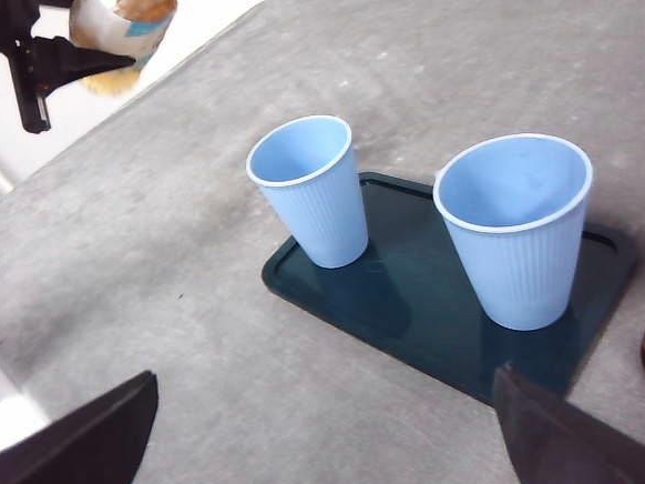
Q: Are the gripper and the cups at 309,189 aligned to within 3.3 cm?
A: Yes
